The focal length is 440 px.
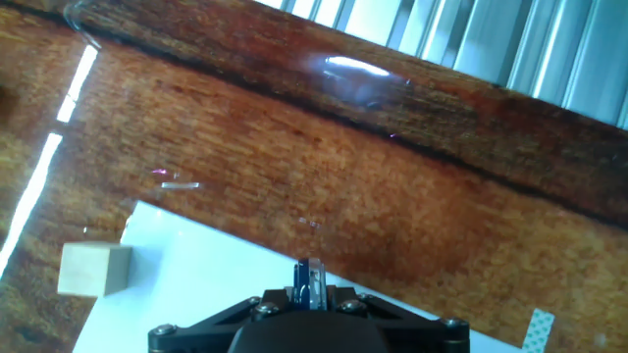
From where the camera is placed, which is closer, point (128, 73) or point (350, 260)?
point (350, 260)

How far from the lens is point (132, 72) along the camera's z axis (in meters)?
0.31

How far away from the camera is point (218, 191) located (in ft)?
0.99

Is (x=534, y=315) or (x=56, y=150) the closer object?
(x=534, y=315)

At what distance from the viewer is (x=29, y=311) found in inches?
11.70

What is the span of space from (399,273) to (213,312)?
12.5 centimetres

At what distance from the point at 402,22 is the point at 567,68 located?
116mm

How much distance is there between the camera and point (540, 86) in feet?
0.99

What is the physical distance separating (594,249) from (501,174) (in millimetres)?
75

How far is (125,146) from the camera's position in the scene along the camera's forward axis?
307mm

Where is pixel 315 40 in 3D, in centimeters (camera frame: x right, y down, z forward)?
(-0.1, -9.2, 31.1)

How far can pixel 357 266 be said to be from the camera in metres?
0.29

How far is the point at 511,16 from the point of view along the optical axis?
30.9cm

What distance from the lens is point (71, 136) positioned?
309 millimetres

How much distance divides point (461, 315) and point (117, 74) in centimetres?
28.5

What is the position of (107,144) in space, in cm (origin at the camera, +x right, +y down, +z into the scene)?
(-14.5, -1.9, 30.8)
